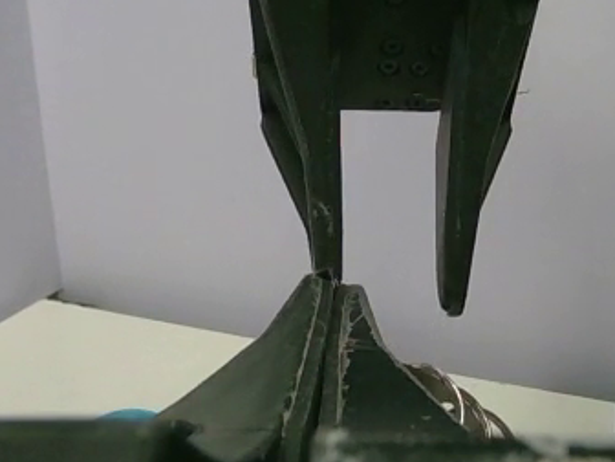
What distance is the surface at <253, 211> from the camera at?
85 cm
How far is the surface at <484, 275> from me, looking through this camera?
76 cm
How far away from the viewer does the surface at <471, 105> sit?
18 cm
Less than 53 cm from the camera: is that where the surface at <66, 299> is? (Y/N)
N
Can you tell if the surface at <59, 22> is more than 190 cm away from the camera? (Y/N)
N
